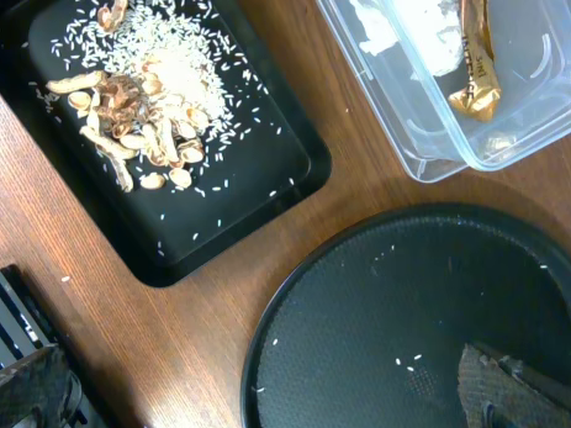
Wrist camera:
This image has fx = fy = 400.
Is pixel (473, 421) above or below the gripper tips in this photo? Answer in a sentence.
Pixel (473, 421) appears below the gripper tips in the photo.

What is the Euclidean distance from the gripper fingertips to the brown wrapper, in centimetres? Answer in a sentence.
From the fingertips, the distance to the brown wrapper comes to 33.3 cm.

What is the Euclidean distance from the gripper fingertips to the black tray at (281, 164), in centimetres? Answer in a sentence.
From the fingertips, the distance to the black tray at (281, 164) comes to 27.6 cm.

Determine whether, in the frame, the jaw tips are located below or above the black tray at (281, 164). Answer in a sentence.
In the frame, the jaw tips are below the black tray at (281, 164).

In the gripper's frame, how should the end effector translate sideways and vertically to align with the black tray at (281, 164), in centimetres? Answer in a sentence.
In the tool frame, pointing the fingers straight at the black tray at (281, 164) calls for a shift of 1.3 cm to the right and 3.8 cm down.

